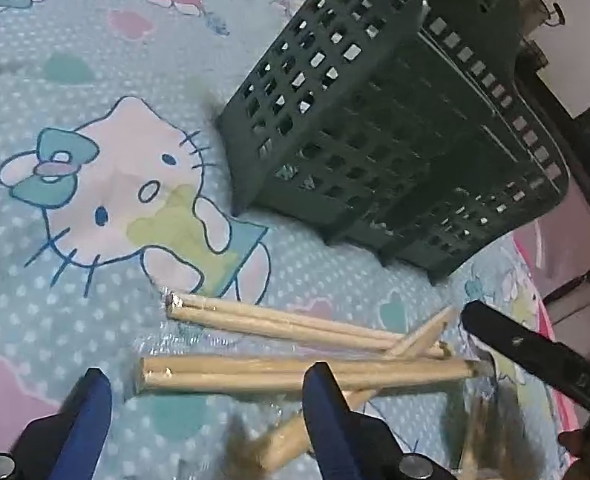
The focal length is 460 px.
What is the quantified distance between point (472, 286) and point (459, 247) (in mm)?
75

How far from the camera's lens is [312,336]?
7.12 inches

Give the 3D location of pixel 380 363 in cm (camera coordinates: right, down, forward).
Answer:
(3.7, 5.0, 18.5)

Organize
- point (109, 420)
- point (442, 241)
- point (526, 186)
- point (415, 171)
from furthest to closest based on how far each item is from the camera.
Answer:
point (442, 241)
point (526, 186)
point (415, 171)
point (109, 420)

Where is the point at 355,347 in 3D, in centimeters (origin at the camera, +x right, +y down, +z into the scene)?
(2.8, 4.7, 19.9)

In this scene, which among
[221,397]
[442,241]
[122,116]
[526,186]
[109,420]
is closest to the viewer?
[109,420]

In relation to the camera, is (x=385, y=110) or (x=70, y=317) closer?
(x=70, y=317)

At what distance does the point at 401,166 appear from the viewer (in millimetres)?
204

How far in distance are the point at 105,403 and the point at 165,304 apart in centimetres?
4.6

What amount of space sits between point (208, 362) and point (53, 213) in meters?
0.068

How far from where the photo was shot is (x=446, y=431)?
220mm

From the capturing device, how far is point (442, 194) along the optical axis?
0.231 meters

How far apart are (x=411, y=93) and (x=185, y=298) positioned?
11.3 centimetres

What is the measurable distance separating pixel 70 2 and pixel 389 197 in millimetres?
195

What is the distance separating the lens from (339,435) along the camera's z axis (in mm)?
87

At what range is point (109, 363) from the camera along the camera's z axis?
0.117 m

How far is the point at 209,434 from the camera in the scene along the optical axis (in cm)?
12.7

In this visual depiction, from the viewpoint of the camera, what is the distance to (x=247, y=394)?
0.475ft

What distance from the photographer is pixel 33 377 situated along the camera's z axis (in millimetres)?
99

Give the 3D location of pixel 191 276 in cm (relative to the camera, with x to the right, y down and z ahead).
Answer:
(-3.6, 1.3, 15.6)

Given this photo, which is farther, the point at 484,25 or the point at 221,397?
the point at 484,25

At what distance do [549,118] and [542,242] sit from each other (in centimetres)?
20.5
